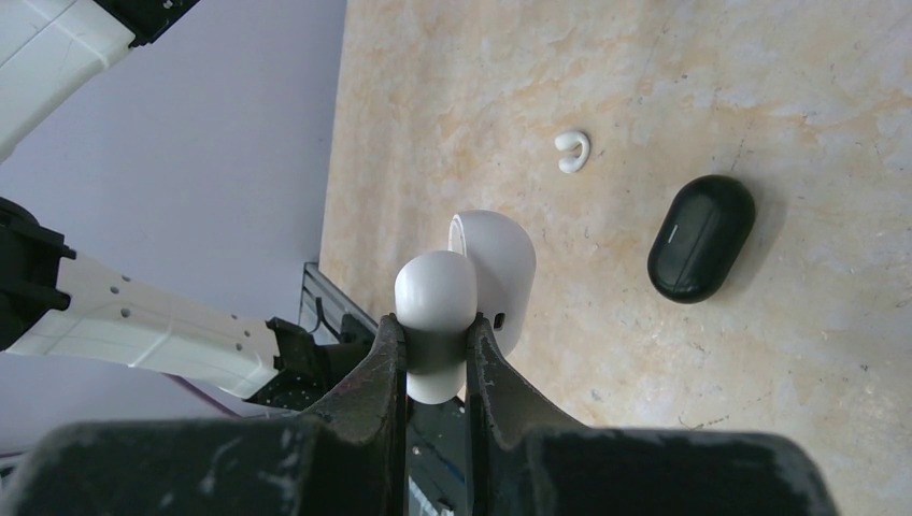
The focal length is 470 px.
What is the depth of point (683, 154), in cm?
25.6
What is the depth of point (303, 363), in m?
0.48
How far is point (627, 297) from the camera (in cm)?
28.4
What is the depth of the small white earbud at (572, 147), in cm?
31.7
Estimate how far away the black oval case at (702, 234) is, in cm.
23.0
